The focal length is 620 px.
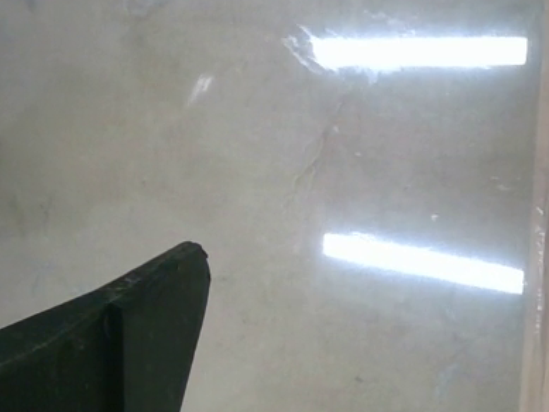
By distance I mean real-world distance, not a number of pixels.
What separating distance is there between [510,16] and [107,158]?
0.184m

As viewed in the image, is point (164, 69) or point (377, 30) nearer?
point (377, 30)

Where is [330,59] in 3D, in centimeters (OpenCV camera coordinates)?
(2.0, -5.2, 21.7)

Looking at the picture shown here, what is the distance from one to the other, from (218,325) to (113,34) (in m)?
0.131

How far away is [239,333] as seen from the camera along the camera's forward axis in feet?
0.909

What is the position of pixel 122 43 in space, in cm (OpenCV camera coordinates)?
(-6.1, -6.7, 26.5)

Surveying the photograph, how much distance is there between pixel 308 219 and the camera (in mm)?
242

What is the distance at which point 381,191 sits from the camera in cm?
22.1

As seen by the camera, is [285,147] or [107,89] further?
[107,89]

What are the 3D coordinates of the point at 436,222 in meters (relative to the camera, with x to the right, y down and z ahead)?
(0.058, 0.006, 0.213)

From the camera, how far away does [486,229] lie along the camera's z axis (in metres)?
0.204

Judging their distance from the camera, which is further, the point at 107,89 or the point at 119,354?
the point at 107,89

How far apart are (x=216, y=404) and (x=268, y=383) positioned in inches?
1.37

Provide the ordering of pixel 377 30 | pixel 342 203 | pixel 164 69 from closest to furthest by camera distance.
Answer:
pixel 377 30
pixel 342 203
pixel 164 69

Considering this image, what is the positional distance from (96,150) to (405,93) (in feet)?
0.486

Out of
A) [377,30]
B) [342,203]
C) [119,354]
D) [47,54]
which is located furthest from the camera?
[47,54]

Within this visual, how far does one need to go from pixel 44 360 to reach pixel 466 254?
0.157m

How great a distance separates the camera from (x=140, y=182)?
11.08 inches

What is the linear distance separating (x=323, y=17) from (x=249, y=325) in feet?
0.440

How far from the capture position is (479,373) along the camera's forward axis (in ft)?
0.724

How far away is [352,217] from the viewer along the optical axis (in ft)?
0.757

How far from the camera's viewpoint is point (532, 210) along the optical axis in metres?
0.193

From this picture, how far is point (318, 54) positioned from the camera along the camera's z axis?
0.219m
